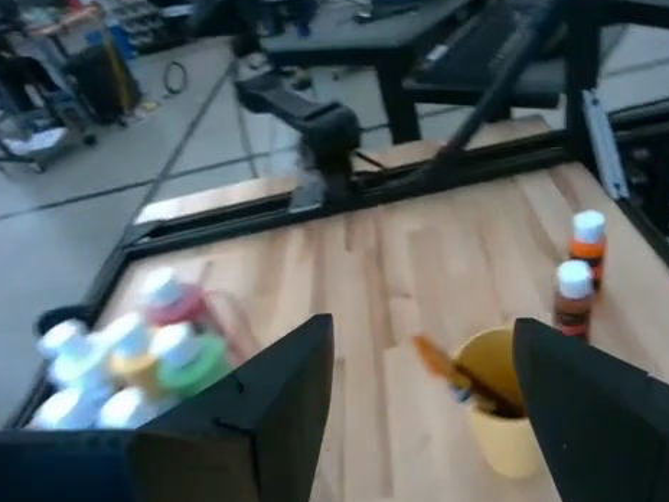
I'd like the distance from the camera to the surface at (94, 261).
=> 267.6 cm
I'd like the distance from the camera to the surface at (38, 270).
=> 277.5 cm
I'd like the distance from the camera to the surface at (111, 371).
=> 40.7 cm
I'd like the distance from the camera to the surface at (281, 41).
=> 107.6 cm
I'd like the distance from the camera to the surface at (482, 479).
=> 36.6 cm
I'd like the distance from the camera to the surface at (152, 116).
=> 439.1 cm
